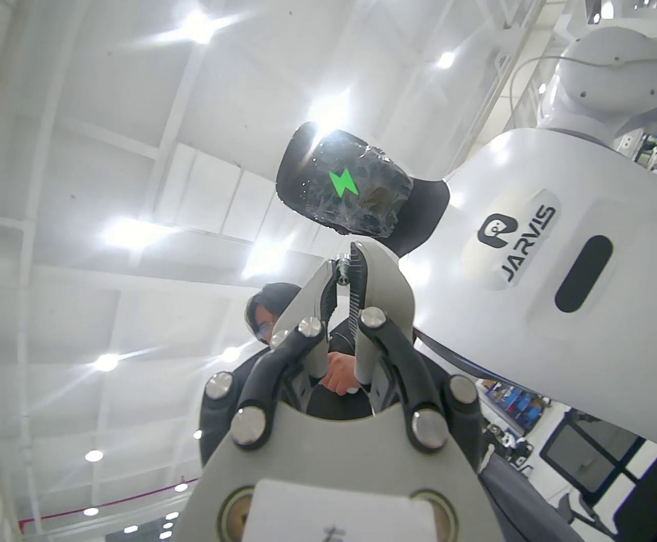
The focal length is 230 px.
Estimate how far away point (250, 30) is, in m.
2.240
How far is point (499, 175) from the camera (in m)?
0.277
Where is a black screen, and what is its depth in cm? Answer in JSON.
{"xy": [308, 169], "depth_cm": 37.9}
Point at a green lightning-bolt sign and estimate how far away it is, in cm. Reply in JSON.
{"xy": [343, 182], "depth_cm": 37.1}
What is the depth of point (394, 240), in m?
0.382
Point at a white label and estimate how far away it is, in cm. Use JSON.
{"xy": [332, 505], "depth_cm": 4.5}
